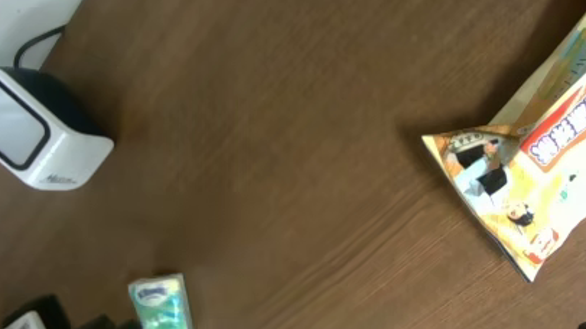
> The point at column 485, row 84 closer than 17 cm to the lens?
no
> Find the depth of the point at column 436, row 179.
around 39.1 cm
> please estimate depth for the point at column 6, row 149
around 51.6 cm
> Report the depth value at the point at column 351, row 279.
around 43.5 cm
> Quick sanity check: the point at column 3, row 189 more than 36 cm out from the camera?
yes
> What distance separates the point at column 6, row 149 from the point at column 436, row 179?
around 43.6 cm
